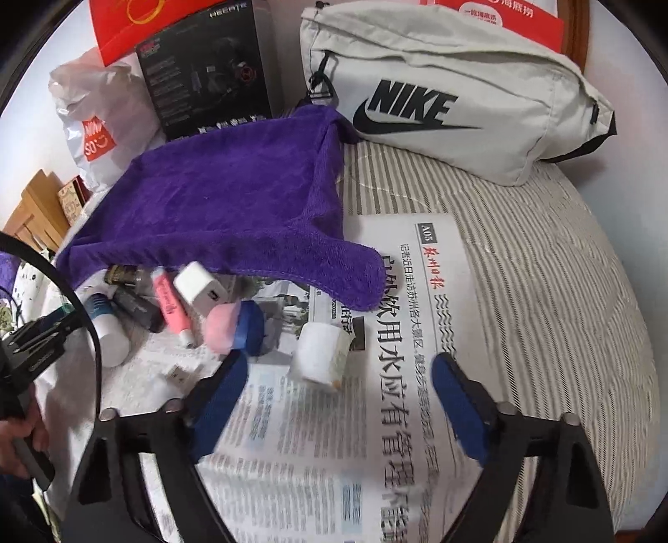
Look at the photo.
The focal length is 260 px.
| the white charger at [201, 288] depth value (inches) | 6 |
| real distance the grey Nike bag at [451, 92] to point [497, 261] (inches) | 7 |
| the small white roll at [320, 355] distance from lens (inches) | 5 |
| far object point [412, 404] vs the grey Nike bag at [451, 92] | grey Nike bag at [451, 92] |
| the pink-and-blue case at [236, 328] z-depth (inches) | 6 |
